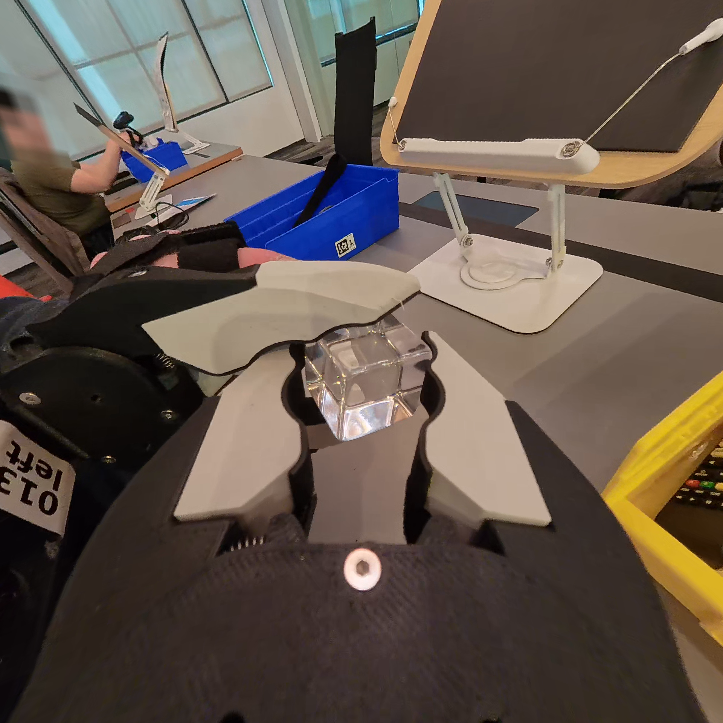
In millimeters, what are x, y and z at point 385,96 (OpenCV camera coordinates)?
(371, -4175, 4780)

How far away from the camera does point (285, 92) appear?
174.31 inches

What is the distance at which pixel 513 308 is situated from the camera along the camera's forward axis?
380 millimetres

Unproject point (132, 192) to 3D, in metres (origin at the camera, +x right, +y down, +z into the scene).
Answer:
(-1.163, -0.857, 1.539)

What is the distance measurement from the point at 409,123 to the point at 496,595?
455mm

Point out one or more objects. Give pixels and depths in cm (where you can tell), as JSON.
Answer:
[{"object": "yellow bin", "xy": [665, 489], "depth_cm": 21.4}, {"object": "person", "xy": [51, 188], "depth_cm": 148.7}, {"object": "white stand", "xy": [508, 281], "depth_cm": 40.7}, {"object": "clear cube", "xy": [363, 391]}, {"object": "grey table", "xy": [586, 371], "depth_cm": 30.1}, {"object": "blue bin", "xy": [352, 211], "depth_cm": 51.8}]

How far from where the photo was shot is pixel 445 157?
32.2 cm

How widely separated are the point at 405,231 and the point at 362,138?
81.7 cm

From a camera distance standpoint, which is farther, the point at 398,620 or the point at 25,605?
the point at 25,605

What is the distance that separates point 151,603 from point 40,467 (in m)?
0.101

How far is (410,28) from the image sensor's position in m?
4.428

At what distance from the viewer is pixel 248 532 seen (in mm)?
64

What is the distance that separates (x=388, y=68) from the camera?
4581 millimetres

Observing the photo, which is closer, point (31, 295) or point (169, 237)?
point (169, 237)

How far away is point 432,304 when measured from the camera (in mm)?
429

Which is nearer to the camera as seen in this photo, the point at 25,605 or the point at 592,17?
the point at 25,605

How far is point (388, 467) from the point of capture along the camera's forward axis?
0.285 meters

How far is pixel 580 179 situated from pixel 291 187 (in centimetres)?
54.9
